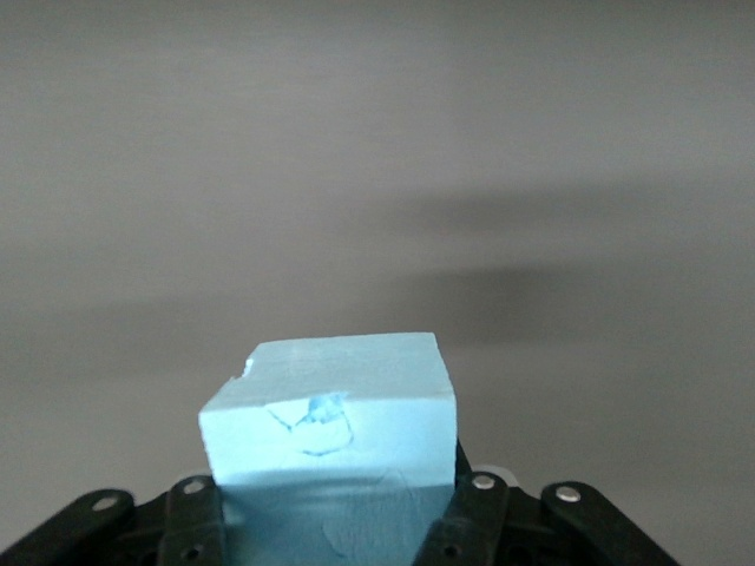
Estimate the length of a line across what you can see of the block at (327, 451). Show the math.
True size ~ 6.1 cm
Opposite edges: (208, 457), (454, 446)
Size in the image = sqrt((454 - 208)**2 + (457 - 446)**2) = 246 px
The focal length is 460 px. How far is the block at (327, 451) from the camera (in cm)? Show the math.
Depth = focal length * true size / size in the image = 460 * 6.1 / 246 = 11.4 cm
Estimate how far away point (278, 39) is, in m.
0.320
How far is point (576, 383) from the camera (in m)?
0.402
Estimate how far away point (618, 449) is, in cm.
42.3
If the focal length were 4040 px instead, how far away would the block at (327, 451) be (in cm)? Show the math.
Depth = focal length * true size / size in the image = 4040 * 6.1 / 246 = 100.2 cm
